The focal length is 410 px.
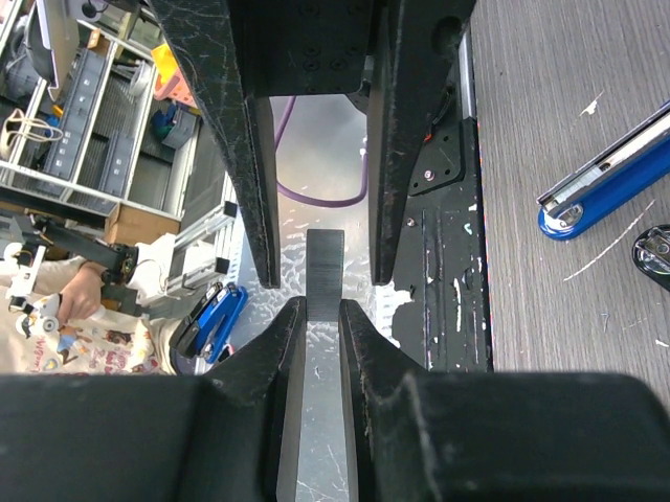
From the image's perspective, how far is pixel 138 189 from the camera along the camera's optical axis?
3.691 metres

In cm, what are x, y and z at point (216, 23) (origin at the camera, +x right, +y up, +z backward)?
(-2.7, 5.5, -9.7)

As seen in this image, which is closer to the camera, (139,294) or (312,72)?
(312,72)

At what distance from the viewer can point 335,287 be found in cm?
14.5

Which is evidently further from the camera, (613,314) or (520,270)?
(520,270)

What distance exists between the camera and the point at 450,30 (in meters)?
0.101

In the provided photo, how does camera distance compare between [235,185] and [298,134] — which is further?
[298,134]

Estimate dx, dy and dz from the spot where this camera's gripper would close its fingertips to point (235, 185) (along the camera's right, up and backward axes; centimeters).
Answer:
(-2.6, 3.8, 2.8)

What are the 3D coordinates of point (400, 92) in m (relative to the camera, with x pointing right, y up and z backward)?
(0.019, 0.043, -0.109)

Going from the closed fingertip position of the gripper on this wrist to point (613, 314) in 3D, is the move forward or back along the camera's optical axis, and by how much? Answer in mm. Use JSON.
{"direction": "forward", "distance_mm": 132}

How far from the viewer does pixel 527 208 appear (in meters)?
0.351

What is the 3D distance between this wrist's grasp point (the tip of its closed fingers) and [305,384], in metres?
0.390

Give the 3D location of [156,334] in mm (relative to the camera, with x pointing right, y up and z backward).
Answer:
(-407, -185, -965)

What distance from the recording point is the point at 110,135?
3617mm

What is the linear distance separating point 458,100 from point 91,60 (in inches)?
163.93

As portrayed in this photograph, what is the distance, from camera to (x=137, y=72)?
12.994 ft

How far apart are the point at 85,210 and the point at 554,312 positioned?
3.879 meters

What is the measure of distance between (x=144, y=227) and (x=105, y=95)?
139.7 cm

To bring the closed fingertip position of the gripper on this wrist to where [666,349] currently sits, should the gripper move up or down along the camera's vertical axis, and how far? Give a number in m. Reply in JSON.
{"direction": "down", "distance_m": 0.041}

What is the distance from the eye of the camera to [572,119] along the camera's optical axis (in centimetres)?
33.9

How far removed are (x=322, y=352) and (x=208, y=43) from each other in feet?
1.435

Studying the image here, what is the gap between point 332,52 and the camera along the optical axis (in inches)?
5.45

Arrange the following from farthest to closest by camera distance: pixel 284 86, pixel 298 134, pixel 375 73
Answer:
pixel 298 134
pixel 284 86
pixel 375 73

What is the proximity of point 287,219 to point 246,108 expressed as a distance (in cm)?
54.4

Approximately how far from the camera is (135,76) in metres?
3.976

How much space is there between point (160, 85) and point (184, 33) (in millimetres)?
862

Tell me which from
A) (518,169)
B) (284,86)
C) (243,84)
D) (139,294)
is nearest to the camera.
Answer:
(243,84)
